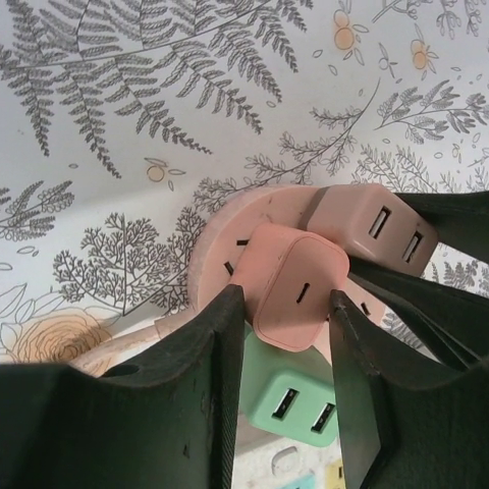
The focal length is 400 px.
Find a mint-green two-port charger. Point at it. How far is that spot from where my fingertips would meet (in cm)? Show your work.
Where the fingertips would meet: at (285, 295), depth ≈ 14.9 cm
Mint-green two-port charger: at (287, 399), depth ≈ 14.4 cm
Forward = object depth − fingertip depth = 14.4 − 14.9 = -0.5 cm
Right of the fingertips ≈ 0.1 cm
Down from the fingertips ≈ 3.7 cm
Total distance = √(forward² + right² + down²) = √((-0.5)² + 0.1² + 3.7²) = 3.7 cm
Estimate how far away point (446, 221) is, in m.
0.148
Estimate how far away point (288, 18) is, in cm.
19.9
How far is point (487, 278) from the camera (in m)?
0.318
